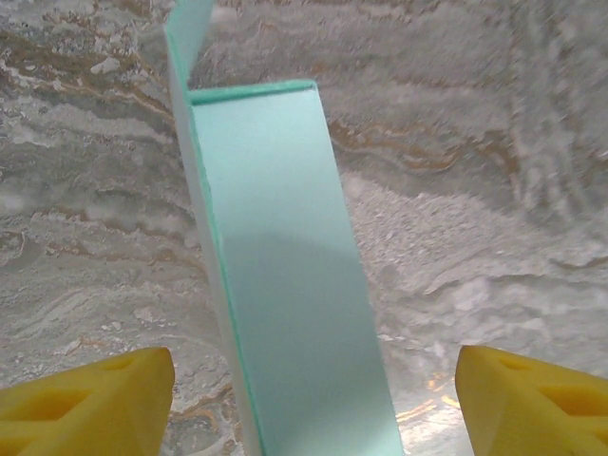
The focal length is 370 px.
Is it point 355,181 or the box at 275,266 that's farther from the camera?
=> point 355,181
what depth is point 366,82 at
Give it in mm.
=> 222
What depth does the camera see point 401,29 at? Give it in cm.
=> 22.6
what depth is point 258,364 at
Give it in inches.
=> 4.1
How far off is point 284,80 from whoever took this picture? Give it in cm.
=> 21.9
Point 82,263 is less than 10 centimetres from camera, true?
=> no
